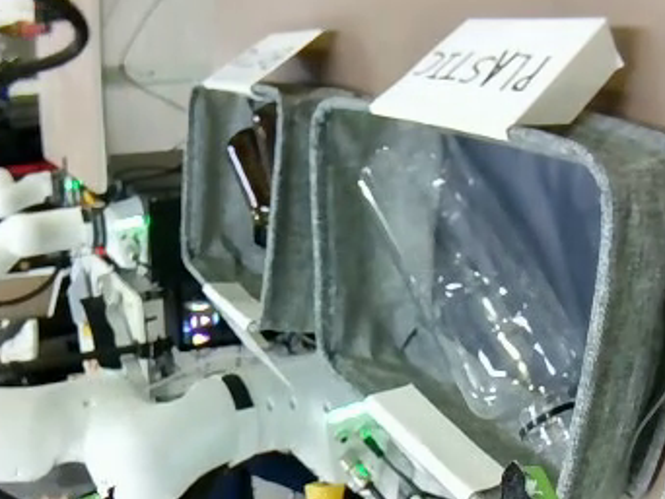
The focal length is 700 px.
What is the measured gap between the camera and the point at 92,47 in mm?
1723

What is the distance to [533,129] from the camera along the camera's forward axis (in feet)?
1.154

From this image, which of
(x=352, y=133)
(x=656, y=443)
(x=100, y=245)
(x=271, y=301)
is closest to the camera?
(x=656, y=443)

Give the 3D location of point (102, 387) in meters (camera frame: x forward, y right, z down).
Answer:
(0.811, -0.277, 0.163)

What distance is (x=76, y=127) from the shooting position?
6.364 feet

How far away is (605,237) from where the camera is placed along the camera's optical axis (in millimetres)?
296

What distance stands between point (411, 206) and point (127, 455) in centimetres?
45.5

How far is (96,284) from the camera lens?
7.398 feet

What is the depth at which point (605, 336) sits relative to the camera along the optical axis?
1.017ft

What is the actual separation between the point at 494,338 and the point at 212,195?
18.05 inches

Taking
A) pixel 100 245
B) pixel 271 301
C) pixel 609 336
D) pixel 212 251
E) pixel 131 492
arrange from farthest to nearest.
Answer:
pixel 100 245 → pixel 212 251 → pixel 131 492 → pixel 271 301 → pixel 609 336

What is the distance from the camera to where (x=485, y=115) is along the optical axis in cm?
36.3

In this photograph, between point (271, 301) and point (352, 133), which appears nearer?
point (352, 133)

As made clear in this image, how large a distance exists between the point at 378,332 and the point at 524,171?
0.672 ft

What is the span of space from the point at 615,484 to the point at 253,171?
0.511 m

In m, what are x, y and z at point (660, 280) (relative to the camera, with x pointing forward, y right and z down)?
(0.321, 0.160, 0.012)

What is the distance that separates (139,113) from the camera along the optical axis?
1907 mm

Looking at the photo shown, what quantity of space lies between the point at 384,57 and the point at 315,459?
0.565 metres

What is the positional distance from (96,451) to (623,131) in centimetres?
67.2

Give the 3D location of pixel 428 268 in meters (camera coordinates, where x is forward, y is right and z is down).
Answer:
(0.553, 0.075, 0.014)

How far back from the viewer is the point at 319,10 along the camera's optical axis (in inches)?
27.25

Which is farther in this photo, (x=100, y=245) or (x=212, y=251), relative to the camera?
(x=100, y=245)
